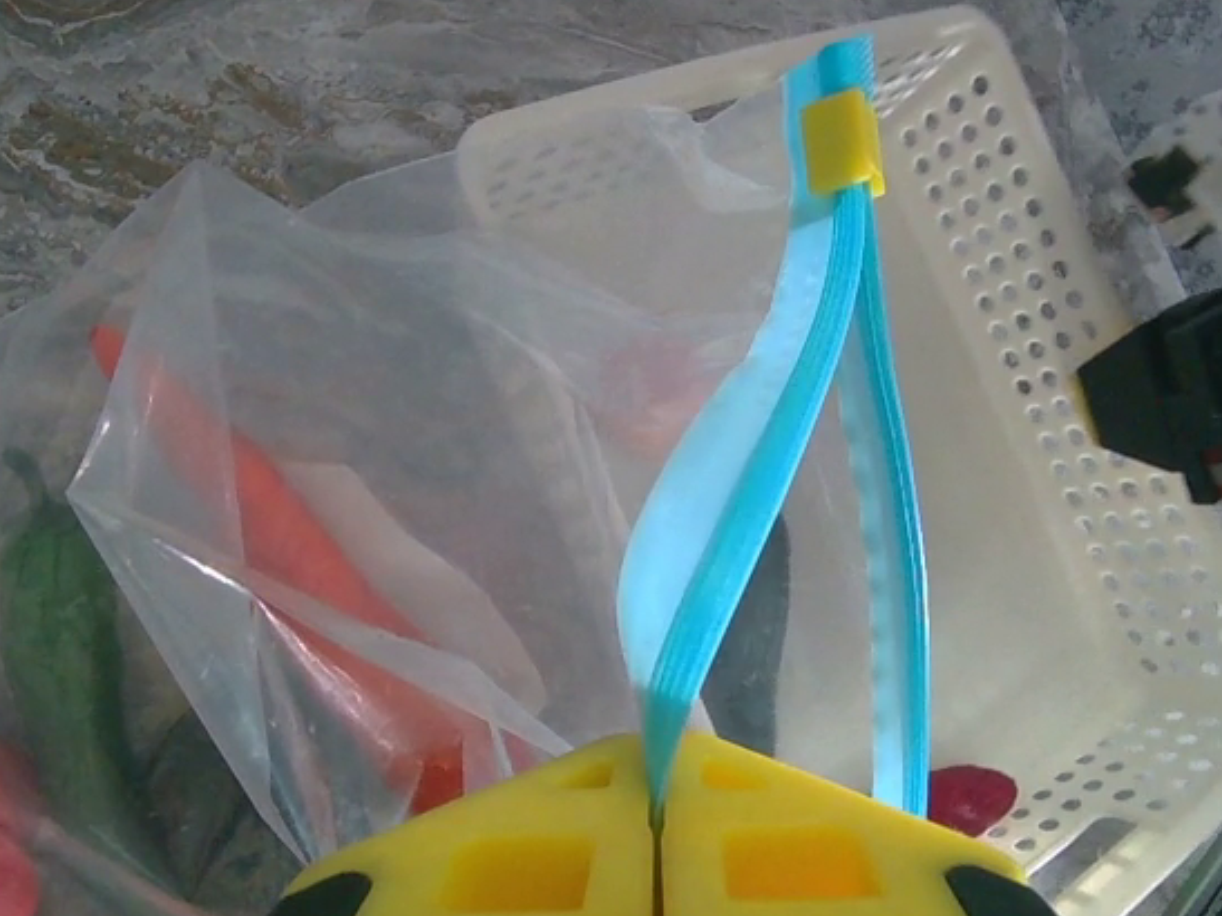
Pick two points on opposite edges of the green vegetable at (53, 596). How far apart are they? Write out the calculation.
Actual size: about 12.0 cm
Edge pixels: (25, 453), (103, 853)
Size in the image = sqrt((103 - 25)^2 + (853 - 453)^2) = 408 px
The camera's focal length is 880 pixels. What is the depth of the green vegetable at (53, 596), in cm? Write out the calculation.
Distance from the camera = focal length * actual size / size in the image = 880 * 12.0 / 408 = 25.9 cm
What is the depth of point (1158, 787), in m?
0.376
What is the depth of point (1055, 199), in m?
0.374
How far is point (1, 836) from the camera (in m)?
0.235
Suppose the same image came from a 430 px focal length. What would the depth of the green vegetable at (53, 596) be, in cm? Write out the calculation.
Distance from the camera = focal length * actual size / size in the image = 430 * 12.0 / 408 = 12.6 cm
